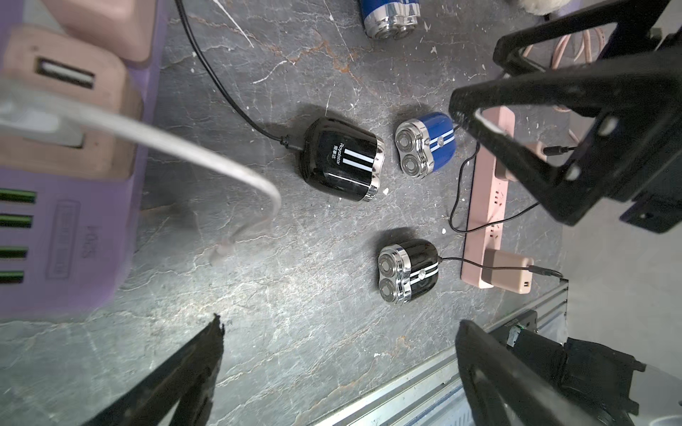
**Question:** What movement along the gripper's own three axes takes its tips to the purple power strip @ (79, 238)?
**Answer:** left: 11.6 centimeters, then up: 2.7 centimeters, then forward: 2.6 centimeters

